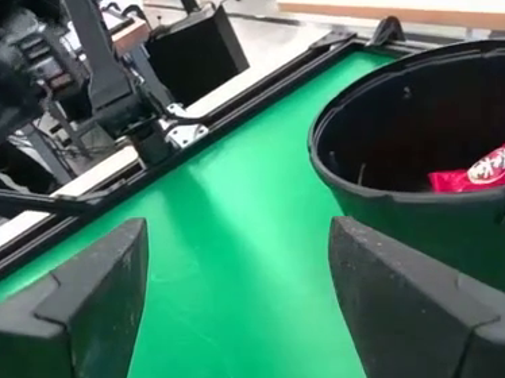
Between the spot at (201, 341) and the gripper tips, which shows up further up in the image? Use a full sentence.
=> The gripper tips are further up in the image.
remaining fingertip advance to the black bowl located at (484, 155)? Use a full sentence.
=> The axial distance from the jaws to the black bowl located at (484, 155) is 9.7 inches.
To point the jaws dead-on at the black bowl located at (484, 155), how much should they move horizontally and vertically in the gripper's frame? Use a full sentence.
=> The alignment correction needed for the black bowl located at (484, 155) in the gripper frame is 8.9 inches to the right and 2.6 inches down.
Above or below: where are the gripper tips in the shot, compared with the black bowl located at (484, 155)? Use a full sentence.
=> In the shot, the gripper tips are below the black bowl located at (484, 155).
